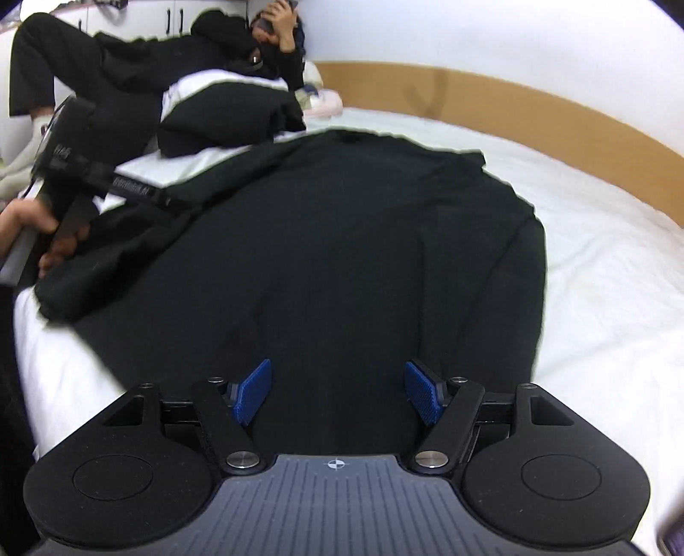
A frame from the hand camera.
Q1. In terms of depth, which comes first from the camera: point (503,453) or point (228,194)? Tell me briefly.
A1. Point (503,453) is nearer the lens.

Q2. How far off is point (161,471) from whoever took this picture? Tell me briefly.
A2. Roughly 4.7 centimeters.

Q3. Point (179,208) and point (196,109): which is further from the camera? Tell me briefly.
A3. The more distant is point (196,109).

Q4. Point (594,140) further away than point (508,67)?
A4. No

